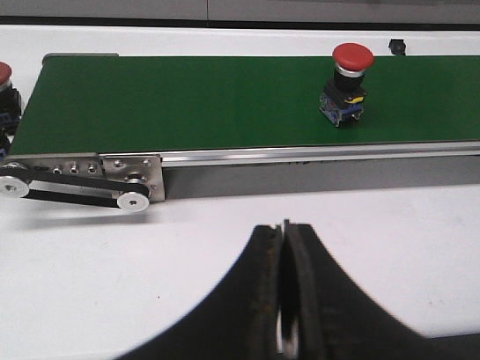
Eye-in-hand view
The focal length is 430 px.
Input: Judging by the image, how wide do you think the red button at 353,56 is (cm)? Roughly is fine. Digits only.
Output: 4
